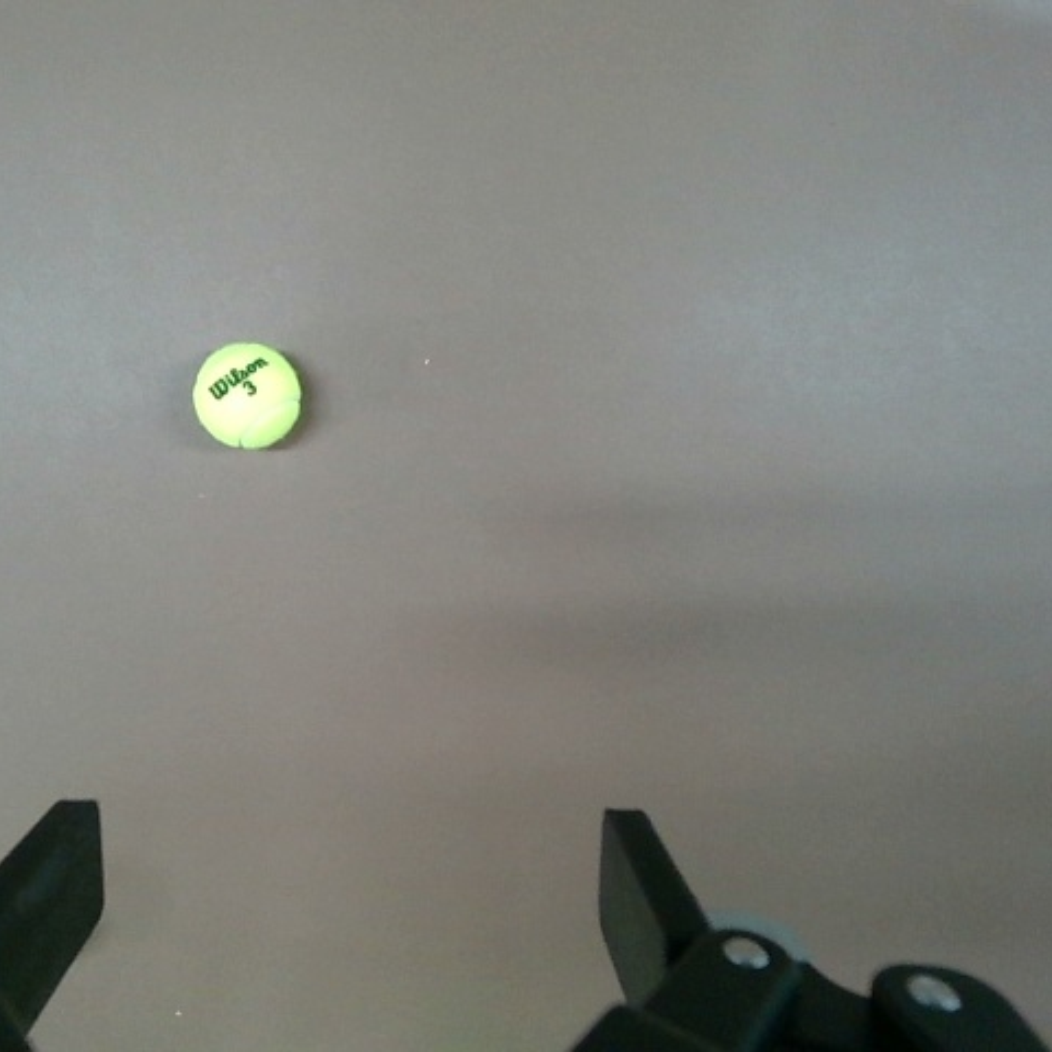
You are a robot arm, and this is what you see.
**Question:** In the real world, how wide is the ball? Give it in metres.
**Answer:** 0.066

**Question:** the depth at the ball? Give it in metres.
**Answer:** 0.532

